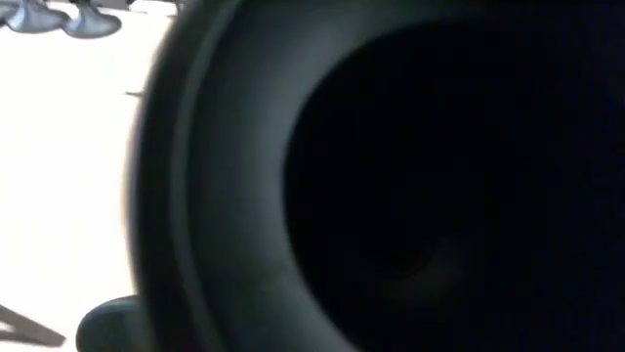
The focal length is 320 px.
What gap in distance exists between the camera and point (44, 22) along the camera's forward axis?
0.403 meters

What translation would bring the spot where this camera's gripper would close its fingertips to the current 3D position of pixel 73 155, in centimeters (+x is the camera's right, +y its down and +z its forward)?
(-22.9, -4.0, 17.3)

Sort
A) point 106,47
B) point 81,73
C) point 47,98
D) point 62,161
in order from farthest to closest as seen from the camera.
point 106,47, point 81,73, point 47,98, point 62,161

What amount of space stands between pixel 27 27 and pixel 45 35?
2.2cm

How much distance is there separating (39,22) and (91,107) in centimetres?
19.0

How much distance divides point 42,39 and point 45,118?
16.3cm

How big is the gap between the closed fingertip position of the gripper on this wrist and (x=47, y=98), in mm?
376

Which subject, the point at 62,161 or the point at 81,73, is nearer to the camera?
the point at 62,161

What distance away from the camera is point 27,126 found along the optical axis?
0.297 m

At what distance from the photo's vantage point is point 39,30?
0.399m

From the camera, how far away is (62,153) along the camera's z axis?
0.928ft

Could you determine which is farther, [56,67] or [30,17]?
[30,17]

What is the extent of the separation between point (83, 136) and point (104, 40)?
0.182 meters

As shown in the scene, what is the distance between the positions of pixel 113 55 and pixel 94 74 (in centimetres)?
4.4

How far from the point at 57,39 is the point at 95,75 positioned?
0.101 metres

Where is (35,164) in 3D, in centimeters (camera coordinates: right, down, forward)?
(-24.3, -1.3, 27.2)

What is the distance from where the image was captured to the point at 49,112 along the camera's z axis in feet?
1.025

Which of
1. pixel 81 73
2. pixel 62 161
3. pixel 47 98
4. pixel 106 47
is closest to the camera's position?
pixel 62 161

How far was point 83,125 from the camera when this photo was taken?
306 mm

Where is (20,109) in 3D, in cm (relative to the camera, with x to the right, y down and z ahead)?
(-29.4, -7.0, 31.1)

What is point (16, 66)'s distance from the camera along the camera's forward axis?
0.352 meters

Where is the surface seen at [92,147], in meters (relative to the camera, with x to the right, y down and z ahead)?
(-0.209, -0.030, 0.292)

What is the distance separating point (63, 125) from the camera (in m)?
0.303

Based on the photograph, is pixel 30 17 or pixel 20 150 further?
pixel 30 17

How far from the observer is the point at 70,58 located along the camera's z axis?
1.224ft
